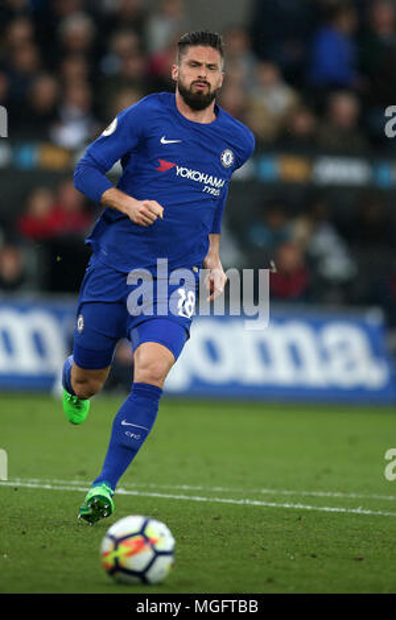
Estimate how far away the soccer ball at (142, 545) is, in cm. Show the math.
Edges: (99, 550), (175, 550)
Physical size ~ 31.4 cm
Size in pixels = 175 - 99 = 76 px
Focal length ~ 2360 px
Distance from the camera = focal length * physical size / size in pixels = 2360 * 31.4 / 76 = 975.1 cm
